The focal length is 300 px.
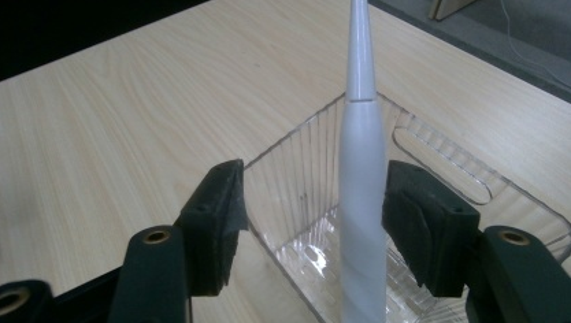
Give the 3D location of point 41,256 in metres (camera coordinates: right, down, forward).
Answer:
(-0.191, 0.075, 0.233)

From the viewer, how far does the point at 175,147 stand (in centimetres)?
28.8

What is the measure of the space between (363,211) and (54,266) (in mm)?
239

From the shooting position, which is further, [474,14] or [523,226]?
[474,14]

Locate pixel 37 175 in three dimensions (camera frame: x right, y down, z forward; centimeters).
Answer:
(-23.3, 1.4, 27.9)

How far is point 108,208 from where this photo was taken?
0.254m

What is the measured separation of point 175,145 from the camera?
289 millimetres

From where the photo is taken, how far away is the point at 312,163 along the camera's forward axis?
180 mm

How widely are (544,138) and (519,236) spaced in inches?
11.01

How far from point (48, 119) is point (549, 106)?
0.524 meters

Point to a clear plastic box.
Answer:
(441,151)

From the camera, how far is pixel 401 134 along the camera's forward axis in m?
0.160

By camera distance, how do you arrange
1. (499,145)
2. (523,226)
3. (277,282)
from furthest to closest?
(499,145), (277,282), (523,226)

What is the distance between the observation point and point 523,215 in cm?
11.9

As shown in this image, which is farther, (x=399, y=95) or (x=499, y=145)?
(x=399, y=95)

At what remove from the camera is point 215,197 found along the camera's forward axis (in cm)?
7.6

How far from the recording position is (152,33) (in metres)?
0.412

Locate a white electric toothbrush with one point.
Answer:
(363,203)

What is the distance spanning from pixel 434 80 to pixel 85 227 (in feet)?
1.208
